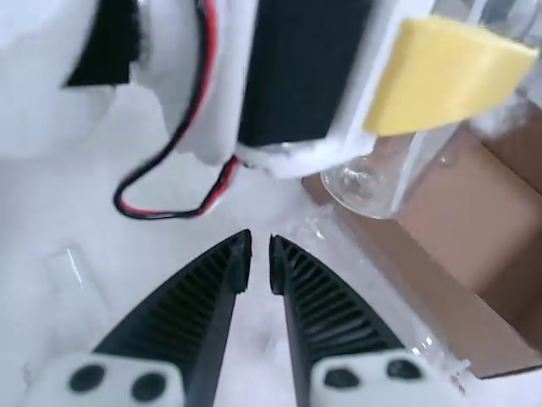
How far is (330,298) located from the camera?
4.07 inches

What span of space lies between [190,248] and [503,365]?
183 millimetres

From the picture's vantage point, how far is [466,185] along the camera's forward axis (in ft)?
1.043

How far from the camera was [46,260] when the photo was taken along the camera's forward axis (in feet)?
0.699

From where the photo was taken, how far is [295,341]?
0.304 feet

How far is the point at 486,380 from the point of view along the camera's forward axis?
22.7cm

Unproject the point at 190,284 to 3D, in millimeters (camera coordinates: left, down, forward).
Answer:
(25, 23, 109)

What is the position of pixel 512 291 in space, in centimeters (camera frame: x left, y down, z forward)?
(-16.6, 6.2, 27.1)

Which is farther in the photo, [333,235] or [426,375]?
[333,235]

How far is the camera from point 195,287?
0.108m

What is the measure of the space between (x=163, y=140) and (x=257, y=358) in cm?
16.0

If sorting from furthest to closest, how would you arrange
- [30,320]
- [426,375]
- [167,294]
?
[30,320] → [167,294] → [426,375]

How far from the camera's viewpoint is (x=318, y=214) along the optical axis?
0.260 m

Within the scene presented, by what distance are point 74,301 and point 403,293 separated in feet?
0.618

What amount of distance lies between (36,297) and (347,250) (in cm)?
18.0

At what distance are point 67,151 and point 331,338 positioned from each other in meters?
0.233

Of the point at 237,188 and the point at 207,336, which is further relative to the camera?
the point at 237,188

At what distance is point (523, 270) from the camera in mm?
282

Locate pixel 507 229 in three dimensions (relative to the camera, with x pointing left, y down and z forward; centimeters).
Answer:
(-18.0, 2.0, 30.2)

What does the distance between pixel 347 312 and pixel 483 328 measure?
0.137 metres

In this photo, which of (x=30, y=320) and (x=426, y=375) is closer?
(x=426, y=375)

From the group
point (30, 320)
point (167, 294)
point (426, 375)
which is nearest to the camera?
point (426, 375)

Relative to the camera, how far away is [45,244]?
218 mm
